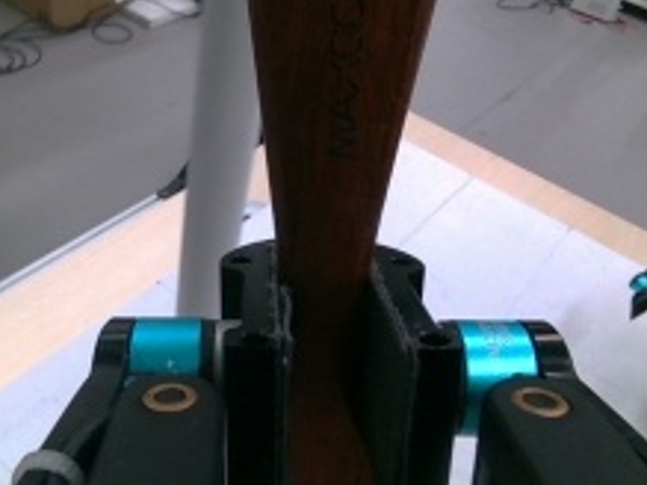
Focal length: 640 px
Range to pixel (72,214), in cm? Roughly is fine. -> 153 cm.
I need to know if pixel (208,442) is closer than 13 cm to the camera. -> Yes.
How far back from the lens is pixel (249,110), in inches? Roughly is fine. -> 7 in.
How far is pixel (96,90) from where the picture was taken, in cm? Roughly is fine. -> 195 cm.
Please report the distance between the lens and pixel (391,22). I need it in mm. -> 70 mm.
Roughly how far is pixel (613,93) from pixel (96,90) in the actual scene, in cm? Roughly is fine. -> 201 cm.
